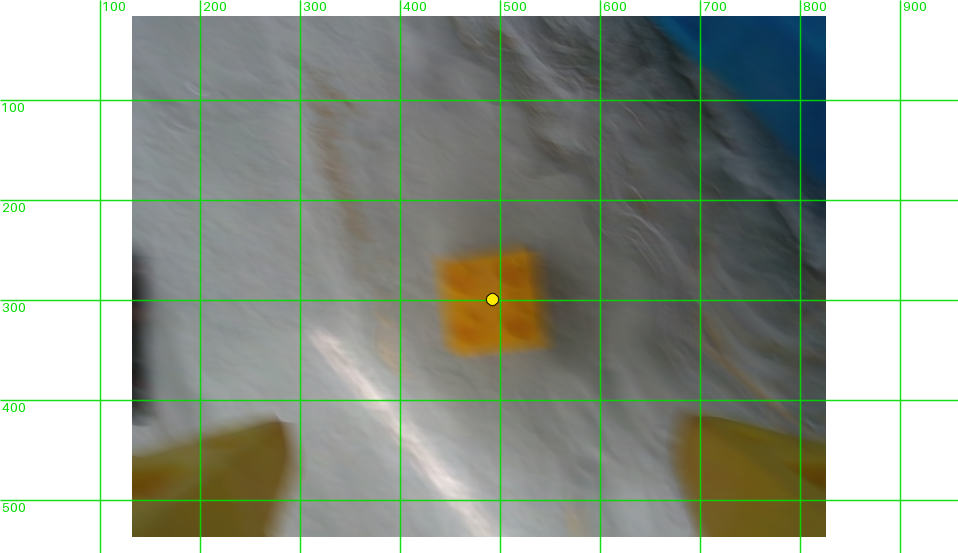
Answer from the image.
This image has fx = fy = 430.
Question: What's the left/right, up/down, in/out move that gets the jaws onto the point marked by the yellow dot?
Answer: Right by 0.3 cm / up by 0.7 cm / forward by 5.1 cm

